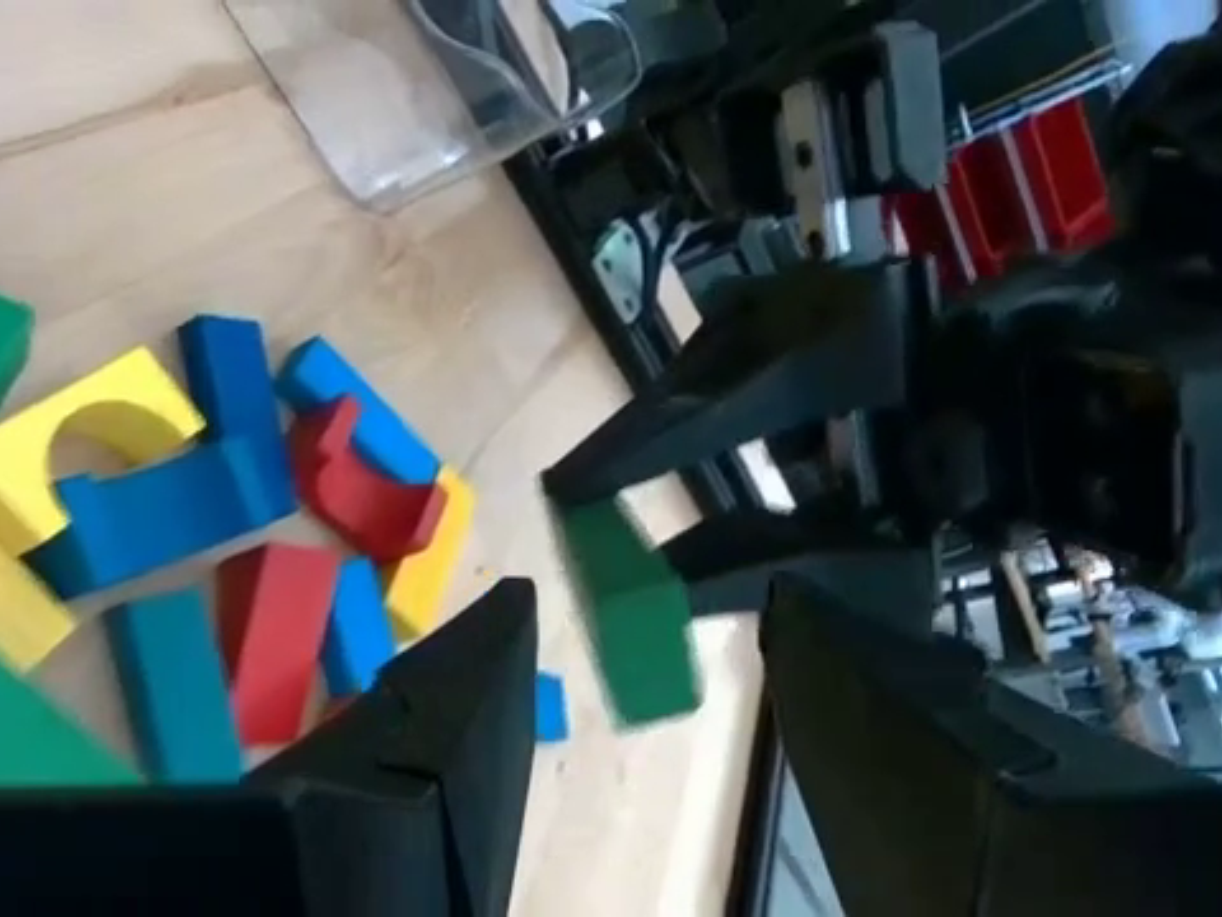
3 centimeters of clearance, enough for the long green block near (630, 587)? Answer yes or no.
yes
